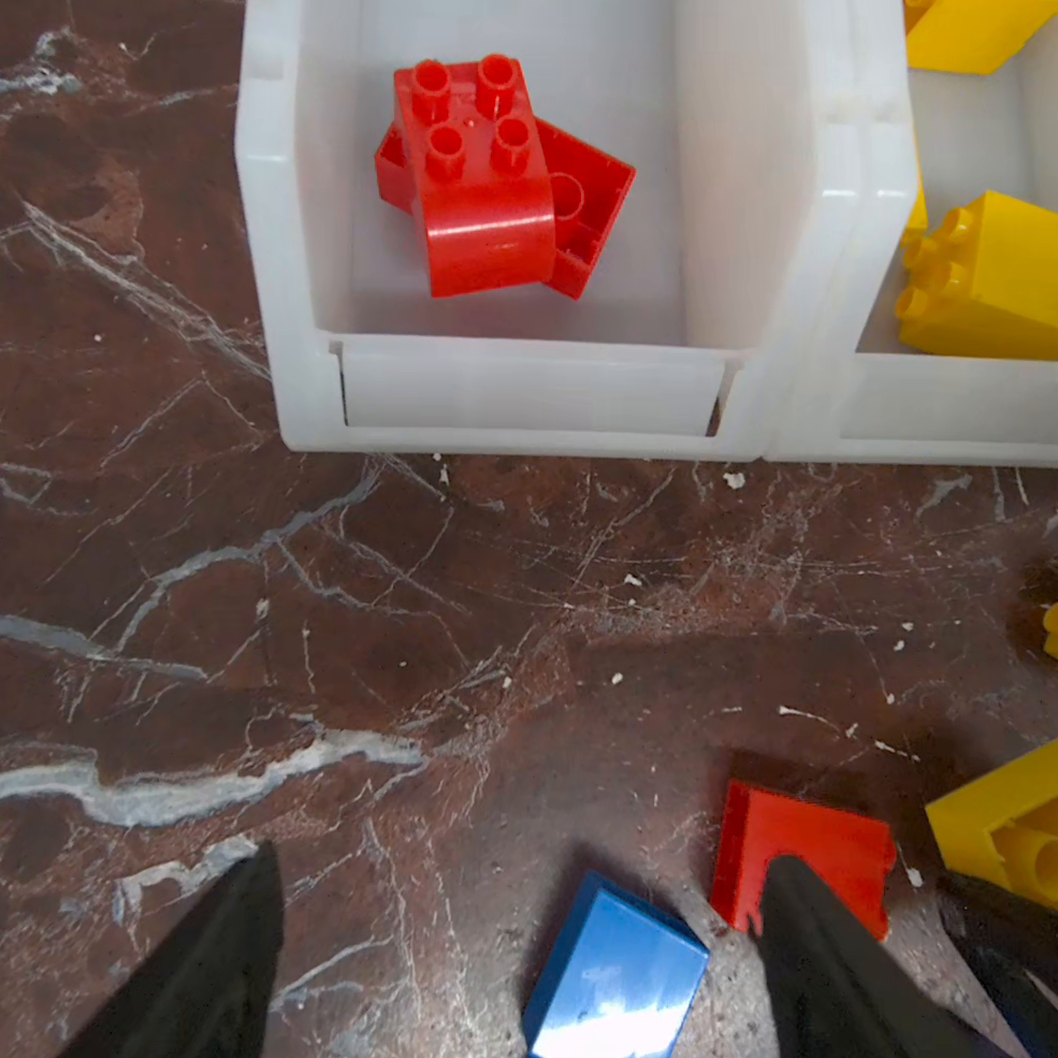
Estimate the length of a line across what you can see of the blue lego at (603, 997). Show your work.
Physical span ≈ 3.5 cm
Edges: (544, 971), (679, 1032)
Span in pixels = sqrt((679 - 544)^2 + (1032 - 971)^2) = 148 px
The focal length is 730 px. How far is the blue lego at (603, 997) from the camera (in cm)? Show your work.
Depth = focal length * physical span / span in pixels = 730 * 3.5 / 148 = 17.3 cm
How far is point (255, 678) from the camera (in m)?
0.192
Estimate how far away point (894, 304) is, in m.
0.227
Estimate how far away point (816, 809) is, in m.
0.187
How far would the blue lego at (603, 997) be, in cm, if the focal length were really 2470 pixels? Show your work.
Depth = focal length * physical span / span in pixels = 2470 * 3.5 / 148 = 58.4 cm
